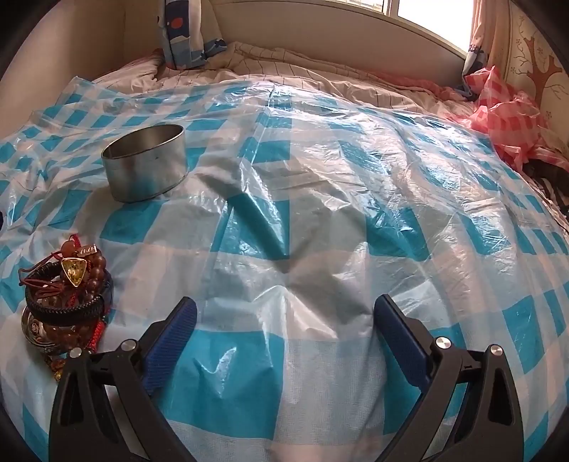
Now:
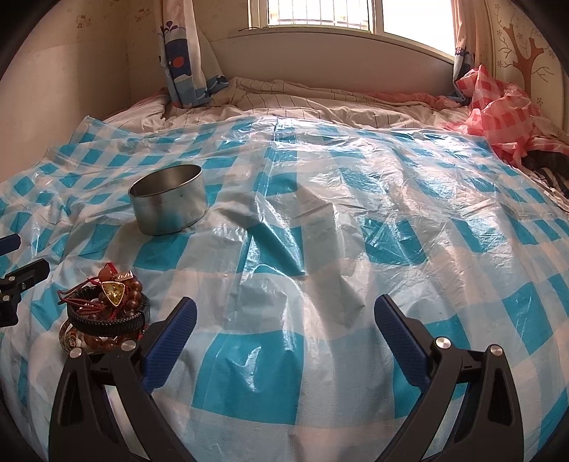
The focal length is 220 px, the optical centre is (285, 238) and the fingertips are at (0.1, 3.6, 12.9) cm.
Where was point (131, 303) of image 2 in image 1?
[92, 284]
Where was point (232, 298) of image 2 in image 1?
[203, 283]
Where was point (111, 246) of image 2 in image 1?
[79, 215]
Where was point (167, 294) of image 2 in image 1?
[132, 272]
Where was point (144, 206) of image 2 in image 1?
[117, 169]
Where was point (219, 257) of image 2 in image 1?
[192, 230]
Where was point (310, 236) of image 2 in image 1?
[299, 213]
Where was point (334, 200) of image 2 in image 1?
[331, 177]
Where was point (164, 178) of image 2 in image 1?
[141, 138]
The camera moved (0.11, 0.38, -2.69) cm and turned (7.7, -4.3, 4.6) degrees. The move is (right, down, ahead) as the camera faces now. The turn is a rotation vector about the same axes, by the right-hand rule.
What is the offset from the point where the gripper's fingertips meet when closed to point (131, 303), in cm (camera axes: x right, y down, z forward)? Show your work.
Match in image 1: (92, 284)
Lens distortion: noticeable, but triangulation still works here
With the camera's turn undone = (92, 284) rotated by (-7.7, 4.3, -4.6) degrees = (118, 327)
Shift in y = 327 - 303 = 24 px
Pixels from centre = 327 - 238 = 89 px
Depth = (focal length * move down - pixels from centre * move ahead) / shift = (220 * 0.38 - 89 * (-2.69)) / 24 = (83.6 - (-239.41)) / 24 = 323.01 / 24 = 13.5 cm
Right of the camera ~ -12.0 cm
Down from the camera ~ 5.1 cm
From the fingertips = (right, down, depth) - fingertips = (-12.0, 5.1, 13.5) - (0.1, 3.6, 12.9) = (-12.1, 1.5, 0.6) cm
Is that point where the fingertips would close? no
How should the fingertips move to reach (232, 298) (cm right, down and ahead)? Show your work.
Match in image 1: (203, 283)
Lens distortion: small
With the camera's turn undone = (203, 283) rotated by (-7.7, 4.3, -4.6) degrees = (224, 319)
Shift in y = 319 - 298 = 21 px
Pixels from centre = 319 - 238 = 81 px
Depth = (focal length * move down - pixels from centre * move ahead) / shift = (220 * 0.38 - 81 * (-2.69)) / 21 = (83.6 - (-217.89)) / 21 = 301.49 / 21 = 14.4 cm
Right of the camera ~ -3.7 cm
Down from the camera ~ 4.1 cm
From the fingertips = (right, down, depth) - fingertips = (-3.7, 4.1, 14.4) - (0.1, 3.6, 12.9) = (-3.8, 0.5, 1.5) cm
Is that point where the fingertips would close? maybe
